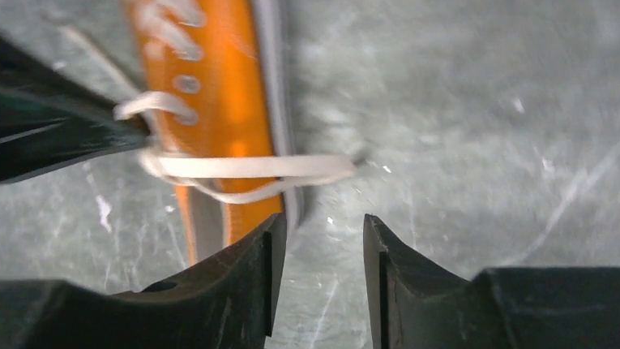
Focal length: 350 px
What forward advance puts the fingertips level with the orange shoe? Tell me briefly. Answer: 0.066 metres forward.
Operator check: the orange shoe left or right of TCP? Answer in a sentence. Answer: For the orange shoe, it's left.
